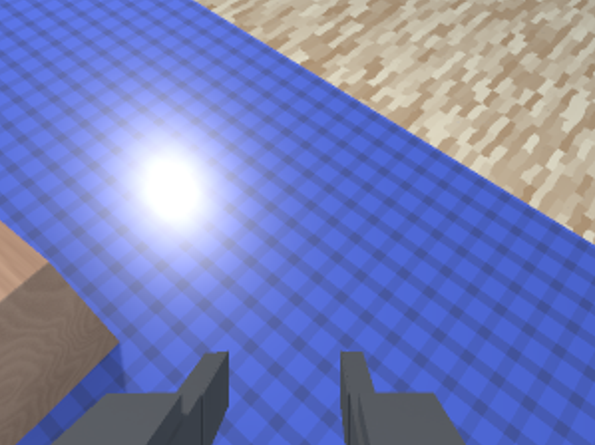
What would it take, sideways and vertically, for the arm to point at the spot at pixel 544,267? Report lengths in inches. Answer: right by 4.8 inches, up by 0.9 inches
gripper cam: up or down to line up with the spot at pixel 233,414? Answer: down
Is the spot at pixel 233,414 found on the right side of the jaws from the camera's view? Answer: no
